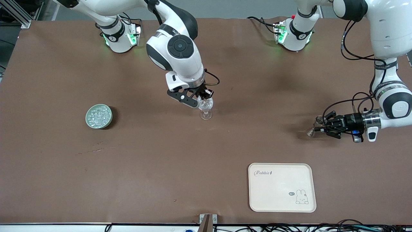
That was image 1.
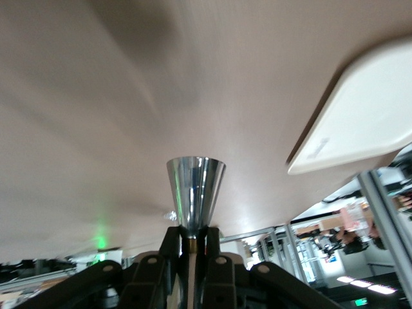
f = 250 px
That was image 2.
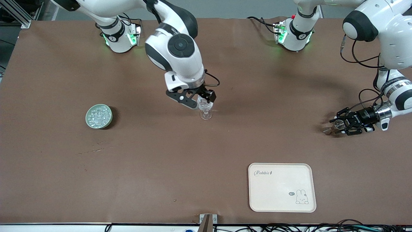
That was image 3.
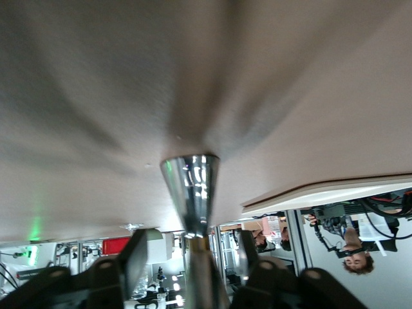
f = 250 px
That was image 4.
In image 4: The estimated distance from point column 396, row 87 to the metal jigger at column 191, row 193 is 11.2 centimetres.
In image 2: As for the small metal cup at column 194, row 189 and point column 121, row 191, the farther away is point column 121, row 191.
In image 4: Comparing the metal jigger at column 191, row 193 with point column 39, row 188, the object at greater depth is point column 39, row 188.
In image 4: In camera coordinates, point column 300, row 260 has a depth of 76.8 centimetres.
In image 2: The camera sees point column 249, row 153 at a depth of 37.3 centimetres.
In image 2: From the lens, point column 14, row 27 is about 13.3 centimetres away.
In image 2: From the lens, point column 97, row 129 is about 23.6 centimetres away.
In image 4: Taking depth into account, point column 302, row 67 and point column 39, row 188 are 20.0 centimetres apart.
